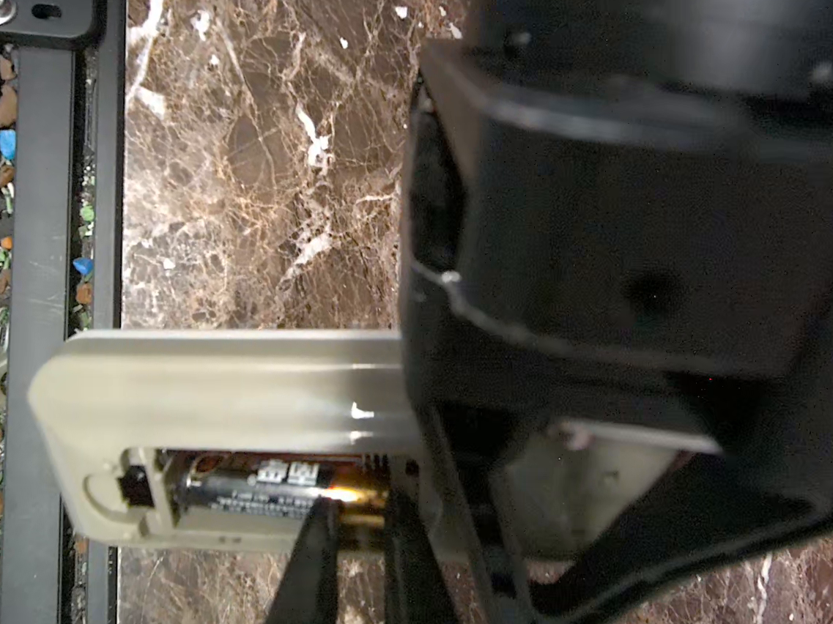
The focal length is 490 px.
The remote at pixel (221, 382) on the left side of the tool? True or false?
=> true
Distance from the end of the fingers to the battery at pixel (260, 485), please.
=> Close to 1.9 cm.
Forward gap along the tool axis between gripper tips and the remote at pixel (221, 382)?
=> 0.9 cm from the fingertips.
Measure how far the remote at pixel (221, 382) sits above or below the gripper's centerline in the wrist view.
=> Jog 2.5 cm up.
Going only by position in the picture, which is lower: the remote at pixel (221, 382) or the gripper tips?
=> The gripper tips are lower in the picture.
